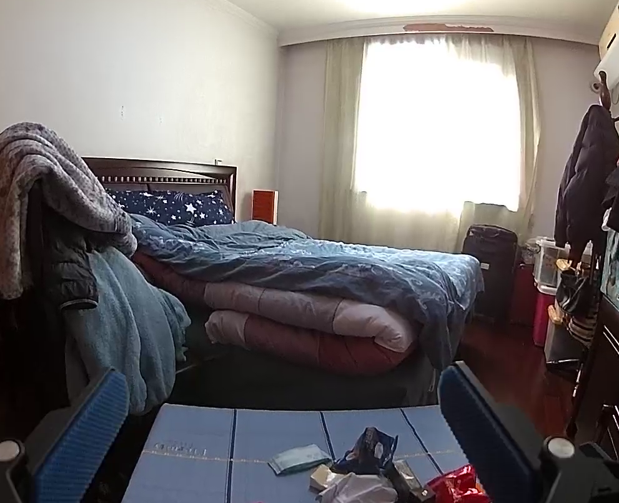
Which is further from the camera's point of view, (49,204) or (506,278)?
(506,278)

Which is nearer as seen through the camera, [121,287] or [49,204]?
[49,204]

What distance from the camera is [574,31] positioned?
7.613ft

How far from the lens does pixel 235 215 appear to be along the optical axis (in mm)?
3498

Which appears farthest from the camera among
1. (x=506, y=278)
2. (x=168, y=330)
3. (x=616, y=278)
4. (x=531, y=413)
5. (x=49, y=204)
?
(x=506, y=278)

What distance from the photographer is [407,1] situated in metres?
2.705

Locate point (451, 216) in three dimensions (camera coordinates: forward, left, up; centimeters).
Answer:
(320.7, -124.6, 30.8)

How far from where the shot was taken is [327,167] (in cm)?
369.5

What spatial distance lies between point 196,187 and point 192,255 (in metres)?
1.886

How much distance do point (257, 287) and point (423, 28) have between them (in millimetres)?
3159

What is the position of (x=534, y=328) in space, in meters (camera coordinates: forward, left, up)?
(2.451, -1.670, -0.559)

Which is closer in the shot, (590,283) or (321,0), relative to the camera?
(590,283)

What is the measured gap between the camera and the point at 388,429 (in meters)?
0.655

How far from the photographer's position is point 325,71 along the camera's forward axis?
3.588m

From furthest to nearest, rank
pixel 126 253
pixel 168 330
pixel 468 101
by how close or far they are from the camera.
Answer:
pixel 468 101 > pixel 126 253 > pixel 168 330

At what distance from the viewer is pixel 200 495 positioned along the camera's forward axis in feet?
1.460

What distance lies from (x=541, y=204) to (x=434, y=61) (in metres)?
1.578

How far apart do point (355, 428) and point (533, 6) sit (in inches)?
130.41

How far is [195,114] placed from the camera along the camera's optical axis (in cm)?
286.0

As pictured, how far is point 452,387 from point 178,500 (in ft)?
1.625

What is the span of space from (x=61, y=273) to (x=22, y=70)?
1.773m

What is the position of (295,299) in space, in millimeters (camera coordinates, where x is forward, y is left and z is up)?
(939, 33, -118)

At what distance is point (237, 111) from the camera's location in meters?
3.307
